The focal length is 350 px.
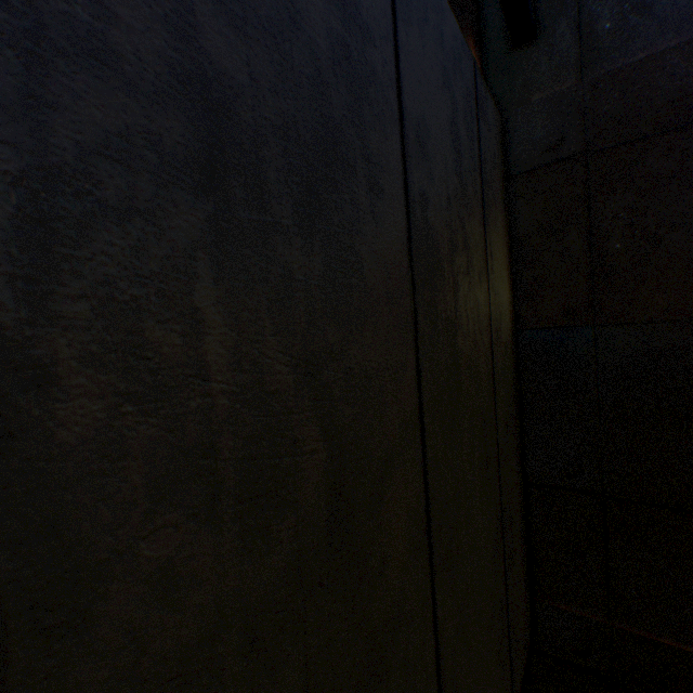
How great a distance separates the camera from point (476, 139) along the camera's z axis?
1718 mm

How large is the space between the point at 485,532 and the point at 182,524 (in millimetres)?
1528

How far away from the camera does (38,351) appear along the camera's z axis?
33cm

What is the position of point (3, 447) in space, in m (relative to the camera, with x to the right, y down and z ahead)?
(-0.30, 0.09, 0.30)

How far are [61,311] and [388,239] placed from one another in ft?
2.40

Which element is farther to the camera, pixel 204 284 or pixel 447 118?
pixel 447 118

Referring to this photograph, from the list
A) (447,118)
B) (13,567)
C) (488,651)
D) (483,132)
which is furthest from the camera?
(483,132)

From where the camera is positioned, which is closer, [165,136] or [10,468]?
[10,468]

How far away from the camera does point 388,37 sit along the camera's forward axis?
957 millimetres

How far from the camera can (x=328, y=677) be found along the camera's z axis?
65 centimetres

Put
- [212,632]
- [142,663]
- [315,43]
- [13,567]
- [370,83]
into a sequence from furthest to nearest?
[370,83], [315,43], [212,632], [142,663], [13,567]

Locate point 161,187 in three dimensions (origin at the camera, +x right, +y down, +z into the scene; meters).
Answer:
(-0.23, -0.20, 0.43)

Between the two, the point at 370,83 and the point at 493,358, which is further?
the point at 493,358

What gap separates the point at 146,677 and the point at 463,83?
6.87 feet

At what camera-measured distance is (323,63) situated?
2.32 ft

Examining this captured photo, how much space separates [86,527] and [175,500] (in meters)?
0.09

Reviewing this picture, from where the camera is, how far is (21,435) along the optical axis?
0.31m

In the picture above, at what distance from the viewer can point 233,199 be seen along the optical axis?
0.51 m

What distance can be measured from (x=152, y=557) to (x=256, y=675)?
28cm

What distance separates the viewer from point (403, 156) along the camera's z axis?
101cm

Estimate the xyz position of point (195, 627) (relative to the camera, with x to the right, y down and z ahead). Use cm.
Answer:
(-19, 36, 44)

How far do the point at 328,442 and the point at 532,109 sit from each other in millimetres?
2543

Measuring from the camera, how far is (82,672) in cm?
34
